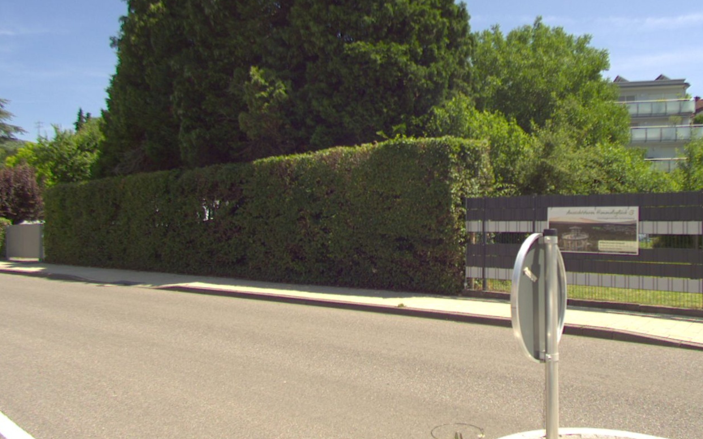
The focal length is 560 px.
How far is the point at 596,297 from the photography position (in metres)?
8.59

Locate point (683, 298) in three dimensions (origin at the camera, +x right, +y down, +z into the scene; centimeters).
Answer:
(502, 117, 815)

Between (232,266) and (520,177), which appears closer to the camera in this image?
(520,177)

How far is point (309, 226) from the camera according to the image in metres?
12.3

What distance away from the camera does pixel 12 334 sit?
8180 mm

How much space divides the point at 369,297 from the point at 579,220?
3.89m

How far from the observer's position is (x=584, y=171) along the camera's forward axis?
1076 cm

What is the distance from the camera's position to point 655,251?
7.81 meters

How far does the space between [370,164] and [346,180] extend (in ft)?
2.33

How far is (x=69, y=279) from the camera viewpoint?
16108 mm

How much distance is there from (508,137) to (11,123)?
2309 inches

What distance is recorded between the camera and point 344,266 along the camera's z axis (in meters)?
11.7

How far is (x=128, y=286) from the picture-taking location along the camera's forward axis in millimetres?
14320

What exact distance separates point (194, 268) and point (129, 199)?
3566mm

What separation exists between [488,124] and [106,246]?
1264cm

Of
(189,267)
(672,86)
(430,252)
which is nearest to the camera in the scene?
(430,252)

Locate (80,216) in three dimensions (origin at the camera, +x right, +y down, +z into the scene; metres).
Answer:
(-8.92, -0.09, 19.58)

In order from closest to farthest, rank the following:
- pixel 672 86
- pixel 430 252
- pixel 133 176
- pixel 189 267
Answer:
pixel 430 252 < pixel 189 267 < pixel 133 176 < pixel 672 86

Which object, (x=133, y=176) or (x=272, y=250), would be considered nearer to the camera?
(x=272, y=250)

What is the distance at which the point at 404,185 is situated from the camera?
1061 centimetres

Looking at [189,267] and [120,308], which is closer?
[120,308]

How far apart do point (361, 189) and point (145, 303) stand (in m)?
4.61

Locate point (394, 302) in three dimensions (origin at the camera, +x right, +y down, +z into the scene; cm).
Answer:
(73, 135, 946)
